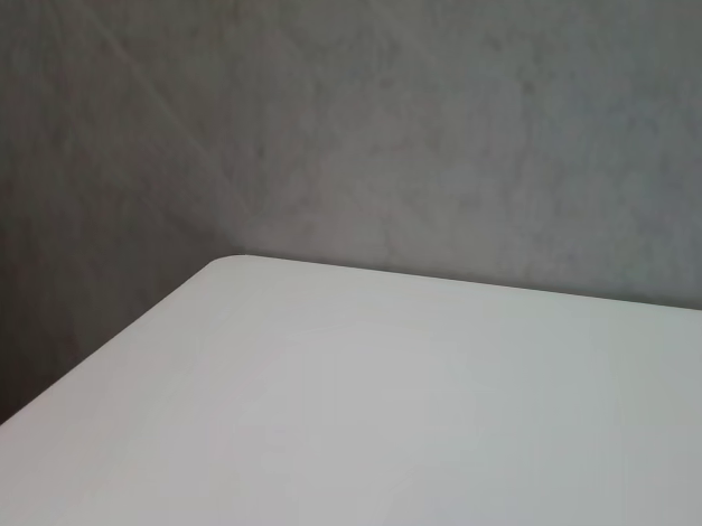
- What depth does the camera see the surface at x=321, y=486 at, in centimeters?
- Estimated at 28.2 cm.
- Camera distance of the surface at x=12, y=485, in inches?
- That's 10.8 in.
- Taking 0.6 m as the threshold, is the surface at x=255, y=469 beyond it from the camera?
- No
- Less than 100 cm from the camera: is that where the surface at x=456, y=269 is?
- Yes
